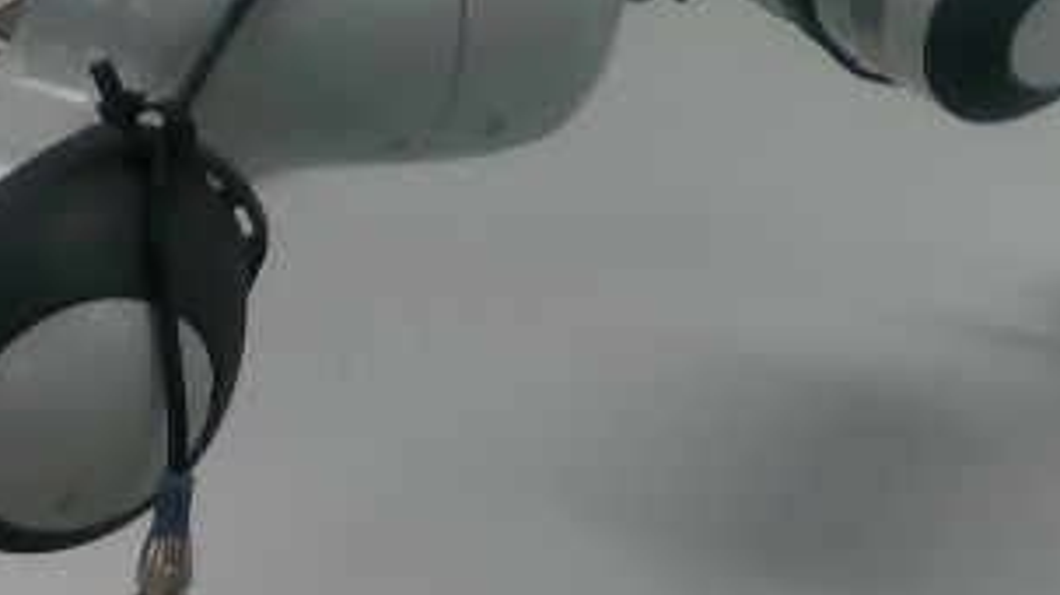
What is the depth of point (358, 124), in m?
0.649
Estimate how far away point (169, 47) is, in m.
0.608
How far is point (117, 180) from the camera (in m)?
0.577
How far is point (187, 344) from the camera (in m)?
0.573
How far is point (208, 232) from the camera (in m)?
0.587
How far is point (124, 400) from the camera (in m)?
0.558
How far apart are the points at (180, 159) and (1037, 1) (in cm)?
33.6
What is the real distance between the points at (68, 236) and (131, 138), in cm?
3.6
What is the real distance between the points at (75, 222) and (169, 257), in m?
0.028
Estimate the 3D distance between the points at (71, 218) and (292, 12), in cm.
9.4
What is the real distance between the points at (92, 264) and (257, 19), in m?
0.093
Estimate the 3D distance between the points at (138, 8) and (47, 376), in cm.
11.2
